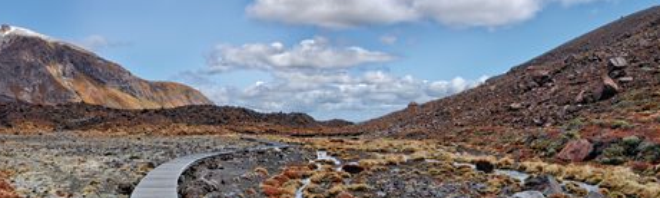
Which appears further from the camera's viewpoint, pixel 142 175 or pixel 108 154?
pixel 108 154

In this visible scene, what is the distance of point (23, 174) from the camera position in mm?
33403

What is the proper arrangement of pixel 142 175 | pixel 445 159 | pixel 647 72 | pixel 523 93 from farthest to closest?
pixel 523 93 > pixel 647 72 > pixel 445 159 > pixel 142 175

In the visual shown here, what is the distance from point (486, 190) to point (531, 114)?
3850 cm

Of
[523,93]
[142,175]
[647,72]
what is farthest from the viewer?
[523,93]

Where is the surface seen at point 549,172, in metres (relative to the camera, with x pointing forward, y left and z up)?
(37.51, -10.84, -3.78)

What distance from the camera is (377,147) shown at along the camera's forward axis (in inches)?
2646

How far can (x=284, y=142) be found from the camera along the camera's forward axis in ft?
256

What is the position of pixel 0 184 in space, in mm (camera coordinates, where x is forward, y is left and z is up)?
(28012, 15127, -3991)

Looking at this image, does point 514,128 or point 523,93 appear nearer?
point 514,128

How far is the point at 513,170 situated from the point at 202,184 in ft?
58.4

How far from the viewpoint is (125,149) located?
57422 millimetres

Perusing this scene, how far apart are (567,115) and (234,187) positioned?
120ft

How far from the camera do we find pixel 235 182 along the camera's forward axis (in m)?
37.2

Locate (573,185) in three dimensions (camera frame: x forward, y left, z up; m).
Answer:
(32.10, -10.24, -3.77)

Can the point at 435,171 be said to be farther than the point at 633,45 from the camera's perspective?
No

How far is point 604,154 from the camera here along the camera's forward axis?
41.4 m

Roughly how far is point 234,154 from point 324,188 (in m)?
19.0

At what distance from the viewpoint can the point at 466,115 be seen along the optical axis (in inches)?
3326

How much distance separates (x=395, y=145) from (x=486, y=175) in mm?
31649

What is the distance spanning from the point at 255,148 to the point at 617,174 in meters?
34.3

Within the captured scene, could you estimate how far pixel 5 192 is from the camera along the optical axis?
2593cm

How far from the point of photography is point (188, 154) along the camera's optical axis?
53595mm
